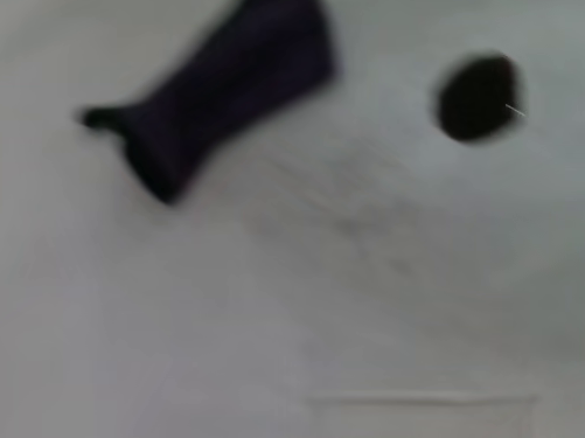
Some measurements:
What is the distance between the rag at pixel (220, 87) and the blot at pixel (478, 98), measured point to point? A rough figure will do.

5 inches.

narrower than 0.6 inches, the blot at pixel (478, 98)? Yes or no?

No.

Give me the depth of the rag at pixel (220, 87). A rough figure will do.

13 inches.

